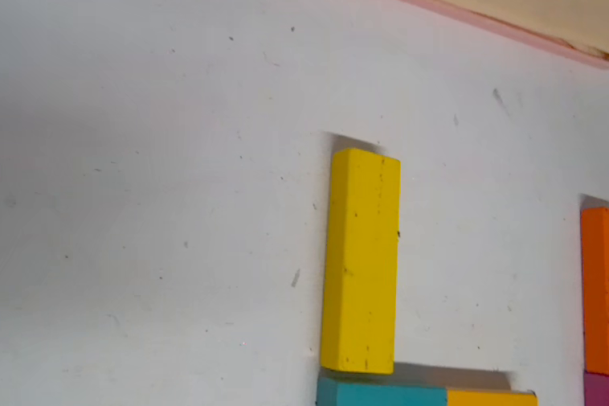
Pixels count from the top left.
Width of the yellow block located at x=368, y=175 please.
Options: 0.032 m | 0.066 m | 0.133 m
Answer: 0.032 m
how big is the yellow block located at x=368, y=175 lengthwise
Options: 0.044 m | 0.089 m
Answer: 0.089 m
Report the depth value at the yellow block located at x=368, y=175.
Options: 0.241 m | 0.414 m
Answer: 0.241 m
